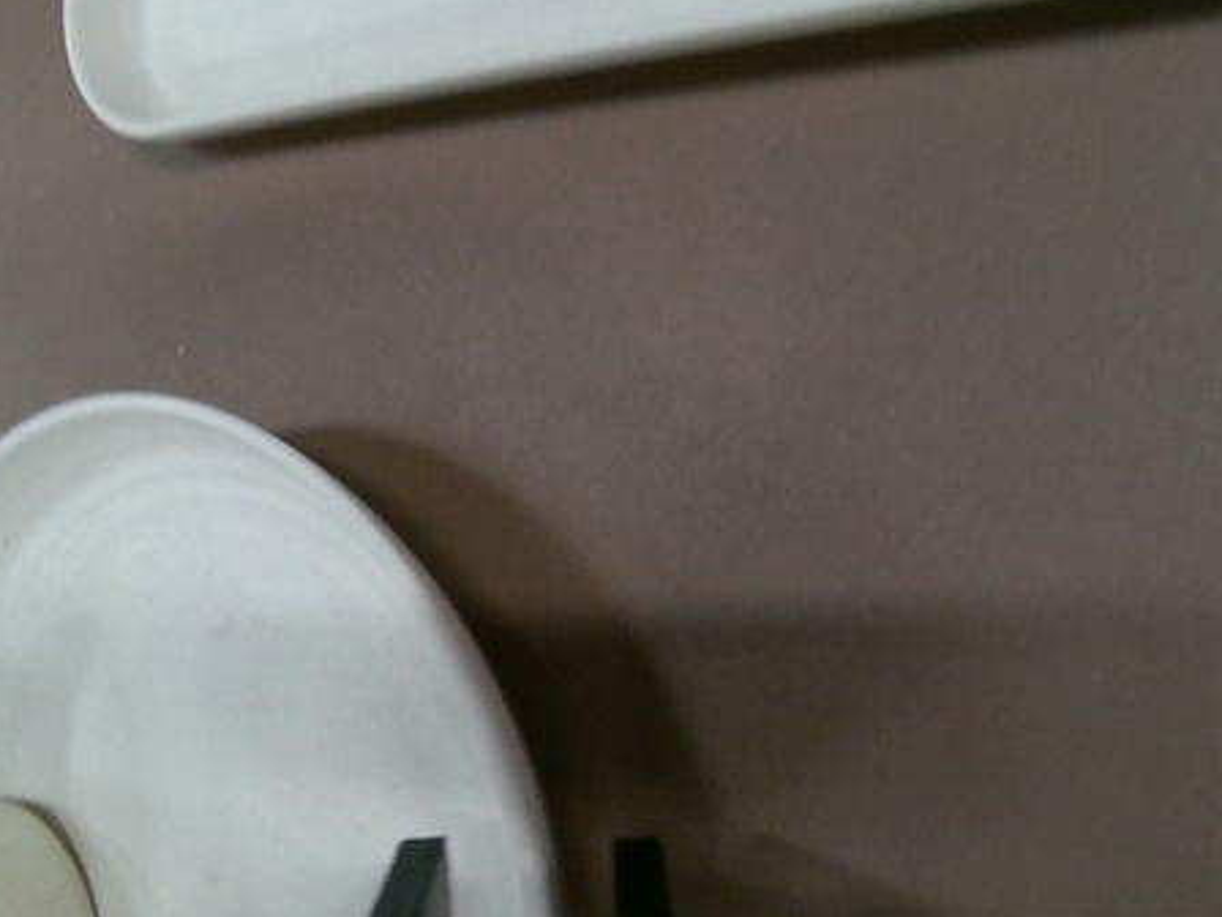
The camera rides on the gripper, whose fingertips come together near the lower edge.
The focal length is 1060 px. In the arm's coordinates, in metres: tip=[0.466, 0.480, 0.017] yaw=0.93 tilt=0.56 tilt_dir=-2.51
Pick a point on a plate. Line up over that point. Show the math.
Plate: at (162, 639)
Where the gripper would land: (536, 894)
Offset right in the image ≈ -0.098 m
Offset up in the image ≈ 0.036 m
Image right, in the arm's axes = (cos(yaw), sin(yaw)) = (cos(0.93), sin(0.93)) = (0.598, 0.802)
Image up, in the arm's axes = (-sin(yaw), cos(yaw)) = (-0.802, 0.598)
Move = offset right × image right + offset up × image up = -0.098 × (0.598, 0.802) + 0.036 × (-0.802, 0.598) = (-0.087, -0.057) m
Goal = tip + move = (0.466, 0.480) + (-0.087, -0.057) = (0.379, 0.423) m
Length of the move = √((-0.087)² + (-0.057)²) = 0.104 m
Lined up before moving (within 0.02 m)? 0.104 ≥ 0.02, so no
